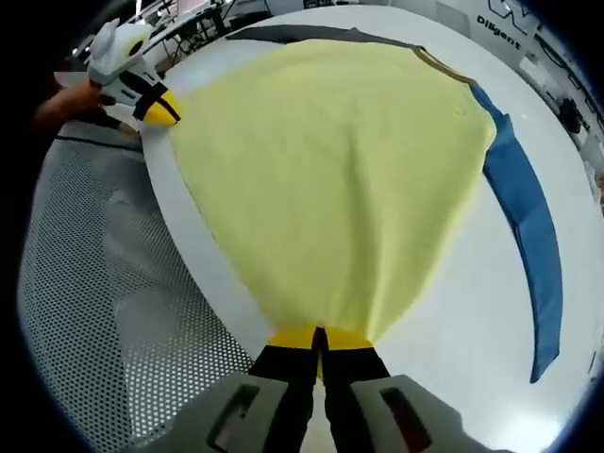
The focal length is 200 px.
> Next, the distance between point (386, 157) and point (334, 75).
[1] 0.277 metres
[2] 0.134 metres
2
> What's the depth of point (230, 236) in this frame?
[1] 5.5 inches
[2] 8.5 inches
1
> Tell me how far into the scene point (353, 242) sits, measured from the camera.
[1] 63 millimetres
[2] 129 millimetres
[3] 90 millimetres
2
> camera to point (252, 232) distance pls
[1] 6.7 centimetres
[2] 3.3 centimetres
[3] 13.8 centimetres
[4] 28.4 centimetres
3
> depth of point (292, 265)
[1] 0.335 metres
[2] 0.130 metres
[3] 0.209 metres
2
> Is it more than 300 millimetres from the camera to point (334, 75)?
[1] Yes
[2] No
2
